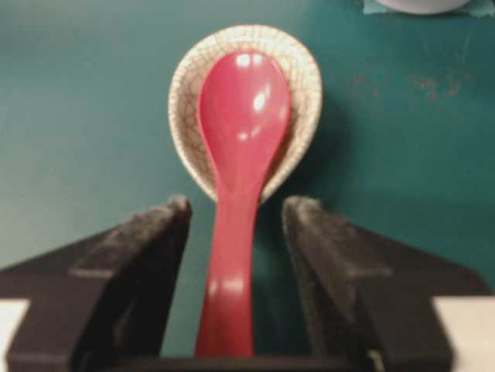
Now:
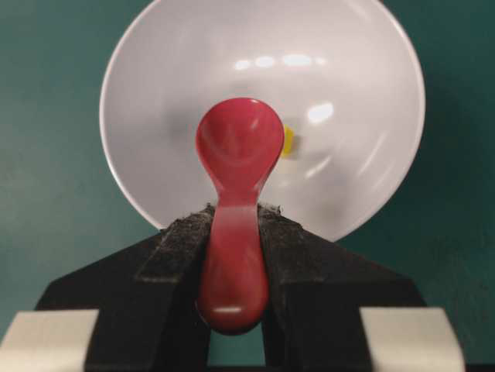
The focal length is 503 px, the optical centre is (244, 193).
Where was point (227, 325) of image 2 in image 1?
moved
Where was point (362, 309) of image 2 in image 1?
on the gripper
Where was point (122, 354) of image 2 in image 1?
on the gripper
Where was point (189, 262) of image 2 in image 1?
on the gripper
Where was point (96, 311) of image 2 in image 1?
on the gripper
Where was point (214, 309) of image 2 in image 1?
moved
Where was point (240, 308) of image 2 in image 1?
moved
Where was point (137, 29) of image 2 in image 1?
out of view
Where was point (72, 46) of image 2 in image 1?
out of view
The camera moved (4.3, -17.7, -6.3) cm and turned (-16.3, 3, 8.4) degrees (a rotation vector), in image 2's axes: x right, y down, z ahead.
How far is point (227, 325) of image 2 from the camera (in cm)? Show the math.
Match in image 1: it moved, so can't triangulate
Depth by eye ~ 10.6 cm
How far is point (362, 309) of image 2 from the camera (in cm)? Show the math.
Match in image 1: it moves with the camera, so can't triangulate
Depth by eye ~ 8.1 cm
